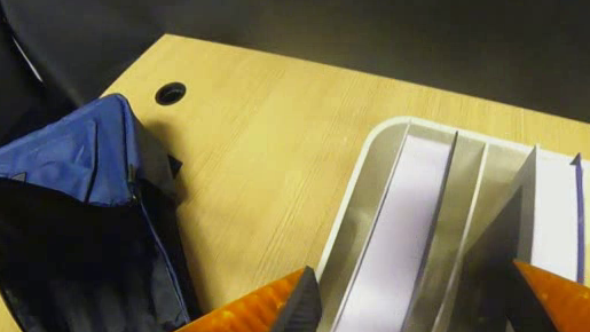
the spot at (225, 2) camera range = 0.51 m.
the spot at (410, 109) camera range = 0.49 m.
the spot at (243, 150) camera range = 0.49 m.
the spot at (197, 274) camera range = 0.40 m.
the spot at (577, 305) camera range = 0.09 m.
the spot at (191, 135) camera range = 0.52 m.
